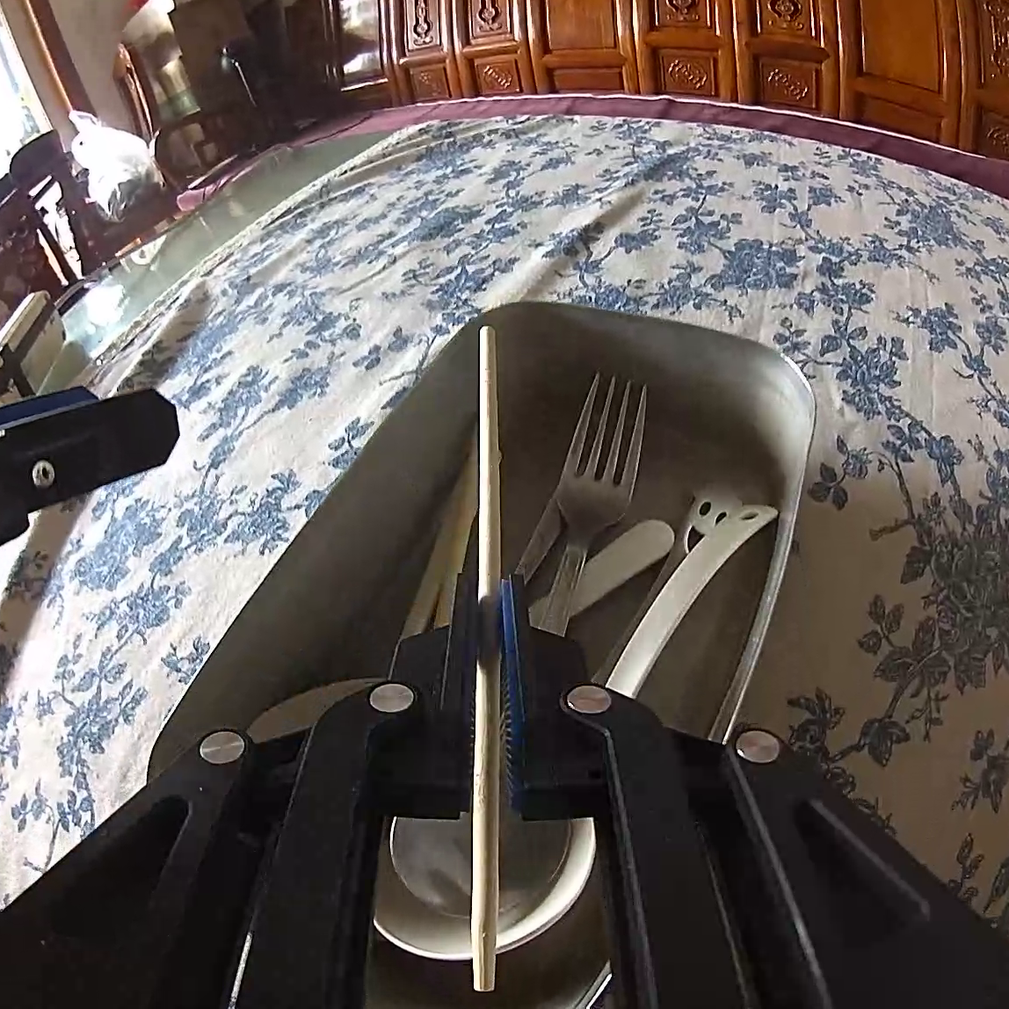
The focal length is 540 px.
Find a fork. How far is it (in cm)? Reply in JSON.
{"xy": [591, 495], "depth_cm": 18.9}
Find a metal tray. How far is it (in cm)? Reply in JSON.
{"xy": [728, 403], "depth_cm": 17.4}
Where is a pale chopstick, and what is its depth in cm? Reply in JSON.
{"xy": [489, 531], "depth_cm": 13.5}
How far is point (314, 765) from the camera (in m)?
0.062
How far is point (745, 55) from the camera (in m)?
0.774
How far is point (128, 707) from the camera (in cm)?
17.4
